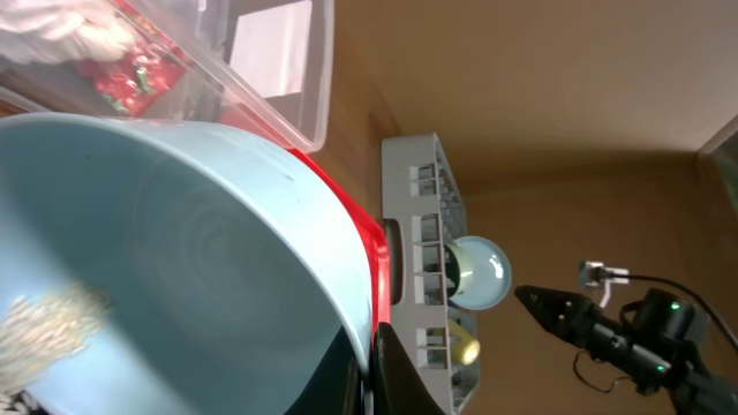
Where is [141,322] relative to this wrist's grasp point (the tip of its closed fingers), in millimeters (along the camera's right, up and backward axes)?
(-77, -5, -31)

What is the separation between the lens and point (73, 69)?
0.183m

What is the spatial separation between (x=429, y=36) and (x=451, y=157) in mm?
393

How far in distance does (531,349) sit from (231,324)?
1.095 metres

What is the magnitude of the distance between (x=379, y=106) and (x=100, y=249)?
0.659 meters

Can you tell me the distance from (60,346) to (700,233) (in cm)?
120.8

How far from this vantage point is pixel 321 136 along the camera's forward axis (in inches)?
8.52

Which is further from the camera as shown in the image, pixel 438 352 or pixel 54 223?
pixel 438 352

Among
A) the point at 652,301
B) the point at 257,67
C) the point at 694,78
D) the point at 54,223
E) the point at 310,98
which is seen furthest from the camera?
the point at 694,78

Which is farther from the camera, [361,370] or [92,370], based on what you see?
[92,370]

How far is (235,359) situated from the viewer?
13.2 centimetres

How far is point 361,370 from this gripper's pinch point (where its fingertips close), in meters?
0.023

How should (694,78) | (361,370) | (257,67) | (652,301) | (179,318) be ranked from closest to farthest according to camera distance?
(361,370)
(179,318)
(257,67)
(652,301)
(694,78)

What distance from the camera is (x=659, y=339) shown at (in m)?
0.495

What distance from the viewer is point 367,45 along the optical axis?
0.626 m

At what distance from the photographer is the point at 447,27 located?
0.589m

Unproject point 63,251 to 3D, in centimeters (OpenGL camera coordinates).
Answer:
(-8.9, -1.3, -10.8)

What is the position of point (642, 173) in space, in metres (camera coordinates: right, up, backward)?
(0.733, 0.095, -0.995)

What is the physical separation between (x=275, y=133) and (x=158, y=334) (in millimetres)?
108

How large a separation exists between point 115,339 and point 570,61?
750mm

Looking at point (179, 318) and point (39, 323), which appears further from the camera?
point (179, 318)

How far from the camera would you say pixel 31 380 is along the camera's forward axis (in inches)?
4.15

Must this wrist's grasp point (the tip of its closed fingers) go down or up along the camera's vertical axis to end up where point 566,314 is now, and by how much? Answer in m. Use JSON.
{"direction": "down", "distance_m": 0.112}

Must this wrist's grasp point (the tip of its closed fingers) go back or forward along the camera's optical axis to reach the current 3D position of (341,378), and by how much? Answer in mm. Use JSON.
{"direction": "back", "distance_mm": 31}

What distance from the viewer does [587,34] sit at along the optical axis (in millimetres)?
596

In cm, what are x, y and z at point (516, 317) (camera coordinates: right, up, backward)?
(42.1, -31.3, -107.4)

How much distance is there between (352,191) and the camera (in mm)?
542
